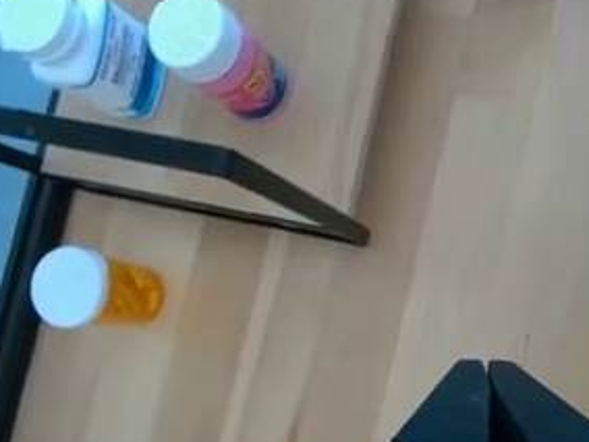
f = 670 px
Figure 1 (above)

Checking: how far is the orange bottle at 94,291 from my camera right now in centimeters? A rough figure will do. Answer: 39 centimeters
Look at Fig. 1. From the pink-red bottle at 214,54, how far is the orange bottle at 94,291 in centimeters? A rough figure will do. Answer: 15 centimeters
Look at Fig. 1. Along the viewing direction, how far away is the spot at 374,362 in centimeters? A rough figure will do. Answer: 39 centimeters
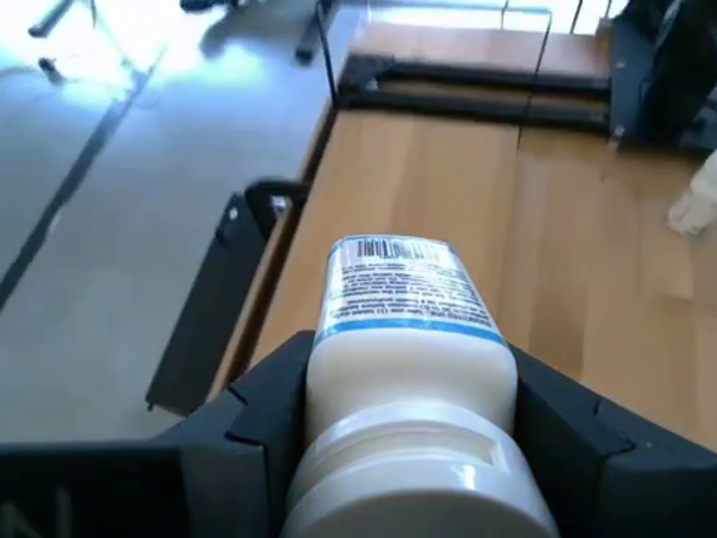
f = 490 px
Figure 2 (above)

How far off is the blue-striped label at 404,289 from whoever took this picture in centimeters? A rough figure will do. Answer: 10 centimeters
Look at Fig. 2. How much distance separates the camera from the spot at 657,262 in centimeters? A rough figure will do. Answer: 47 centimeters
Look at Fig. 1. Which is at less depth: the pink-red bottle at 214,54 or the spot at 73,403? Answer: The pink-red bottle at 214,54
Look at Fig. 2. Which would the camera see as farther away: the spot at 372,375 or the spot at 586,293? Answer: The spot at 586,293
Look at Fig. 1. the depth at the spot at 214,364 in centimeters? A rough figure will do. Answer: 43 centimeters
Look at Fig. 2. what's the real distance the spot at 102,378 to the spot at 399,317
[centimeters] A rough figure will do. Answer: 144 centimeters
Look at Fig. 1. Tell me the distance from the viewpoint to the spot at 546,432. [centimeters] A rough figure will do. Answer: 7 centimeters
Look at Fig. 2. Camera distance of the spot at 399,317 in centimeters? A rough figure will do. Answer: 9 centimeters
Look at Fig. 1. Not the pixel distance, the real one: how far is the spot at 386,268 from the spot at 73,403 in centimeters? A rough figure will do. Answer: 23 centimeters
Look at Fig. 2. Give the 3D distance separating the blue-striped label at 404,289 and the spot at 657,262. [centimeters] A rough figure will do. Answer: 46 centimeters
